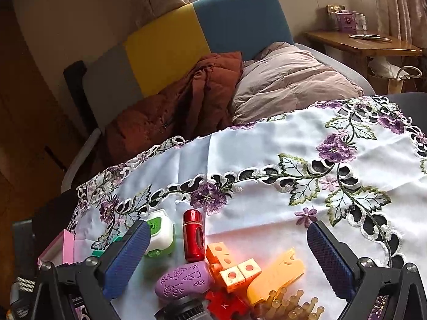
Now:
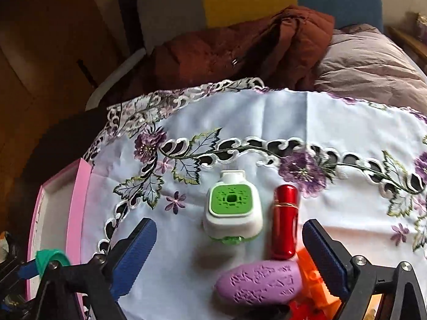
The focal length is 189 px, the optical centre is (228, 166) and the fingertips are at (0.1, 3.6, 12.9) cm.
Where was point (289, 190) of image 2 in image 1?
[191, 213]
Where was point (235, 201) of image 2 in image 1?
[152, 229]
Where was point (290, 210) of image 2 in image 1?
[192, 225]
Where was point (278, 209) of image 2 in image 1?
[185, 227]
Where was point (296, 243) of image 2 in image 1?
[202, 248]
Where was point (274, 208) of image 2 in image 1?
[183, 228]
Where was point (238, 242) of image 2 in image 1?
[159, 254]
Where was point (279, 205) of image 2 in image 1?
[185, 224]
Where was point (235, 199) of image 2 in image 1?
[151, 227]
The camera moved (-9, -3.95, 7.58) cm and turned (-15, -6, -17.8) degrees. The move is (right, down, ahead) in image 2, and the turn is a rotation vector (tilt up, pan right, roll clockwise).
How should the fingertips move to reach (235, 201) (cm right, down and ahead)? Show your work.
Match in image 1: (152, 229)
Lens distortion: too large to triangulate
Depth by eye ≈ 16.1 cm
Right of the camera = (x - centre x) · depth / focal length = (235 - 228) · 16.1 / 189 = 0.6 cm
Down from the camera = (y - centre y) · depth / focal length = (201 - 166) · 16.1 / 189 = 3.0 cm
From the fingertips = (right, down, depth) - fingertips = (0.6, 3.0, 16.1) - (0.1, 3.6, 12.9) = (0.5, -0.6, 3.2) cm
Between the fingers? no
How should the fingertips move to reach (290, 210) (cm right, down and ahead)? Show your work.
Match in image 1: (192, 225)
Lens distortion: too large to triangulate
Depth by eye ≈ 16.5 cm
Right of the camera ≈ 5.7 cm
Down from the camera ≈ 4.1 cm
From the fingertips = (right, down, depth) - fingertips = (5.7, 4.1, 16.5) - (0.1, 3.6, 12.9) = (5.6, 0.5, 3.6) cm
Between the fingers? no
